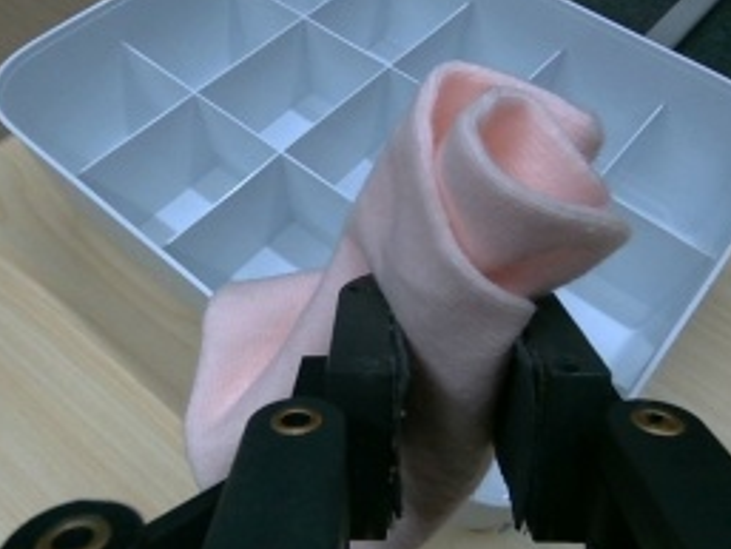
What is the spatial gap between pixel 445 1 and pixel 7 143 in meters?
0.274

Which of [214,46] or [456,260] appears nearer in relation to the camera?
[456,260]

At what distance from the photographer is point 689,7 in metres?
1.367

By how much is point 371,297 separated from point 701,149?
286 millimetres

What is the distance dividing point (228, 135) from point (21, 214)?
5.10 inches

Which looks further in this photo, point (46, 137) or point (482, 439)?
point (46, 137)

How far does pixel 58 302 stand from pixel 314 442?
29.4cm

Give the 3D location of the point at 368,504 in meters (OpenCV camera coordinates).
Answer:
(0.000, 0.029, 0.077)

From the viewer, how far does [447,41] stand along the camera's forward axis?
1.169ft

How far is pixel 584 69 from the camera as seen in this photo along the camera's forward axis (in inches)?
13.10

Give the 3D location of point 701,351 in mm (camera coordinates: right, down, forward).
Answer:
(169, 38, 302)

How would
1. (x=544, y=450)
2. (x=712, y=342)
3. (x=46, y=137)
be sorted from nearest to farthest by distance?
(x=544, y=450)
(x=712, y=342)
(x=46, y=137)

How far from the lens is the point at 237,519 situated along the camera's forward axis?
5.5 centimetres

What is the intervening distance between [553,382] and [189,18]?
13.85 inches

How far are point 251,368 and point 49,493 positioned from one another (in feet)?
0.671

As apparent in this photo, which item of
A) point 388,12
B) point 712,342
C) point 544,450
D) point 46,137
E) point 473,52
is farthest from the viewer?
point 388,12

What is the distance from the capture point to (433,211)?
80 mm

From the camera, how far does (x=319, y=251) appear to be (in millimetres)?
331

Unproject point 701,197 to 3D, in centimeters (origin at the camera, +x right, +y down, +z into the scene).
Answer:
(18.0, -4.1, 32.4)

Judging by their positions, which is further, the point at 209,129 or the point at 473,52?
the point at 473,52

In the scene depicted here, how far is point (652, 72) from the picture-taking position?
308 mm

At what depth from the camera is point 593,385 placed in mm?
72

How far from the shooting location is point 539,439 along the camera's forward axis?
0.240 feet
